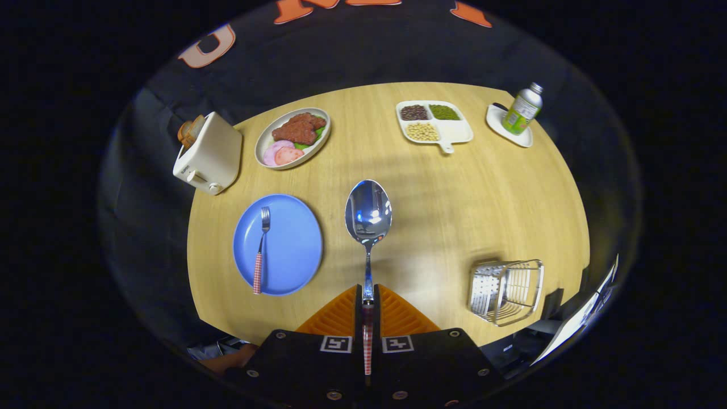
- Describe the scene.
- A gripper with orange fingers reaches over a light wooden table, holding a utensil upright. Various dishes, some with food, are spread across the table along with other kitchen items. Behind the table is a dark backdrop with large orange and pale letters.
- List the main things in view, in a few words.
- Table, toaster, dishes, food, cutlery, bottle, wire basket, gripper
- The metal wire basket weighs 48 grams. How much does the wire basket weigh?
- The wire basket weighs 48 grams.
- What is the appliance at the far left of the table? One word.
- Toaster
- How far off is the desk seen at (x=454, y=199) from whoever took this picture, in centimetres? Tell me briefly.
- 30.2 centimeters, roughly.
- What's the range from the camera to the fork seen at (x=258, y=258), in centimetres? Tell me briefly.
- Approximately 29.1 centimeters.
- what depth is the point at (x=234, y=150) at
(in centimetres) Answer in a sentence.
- The depth is 39.1 centimeters.
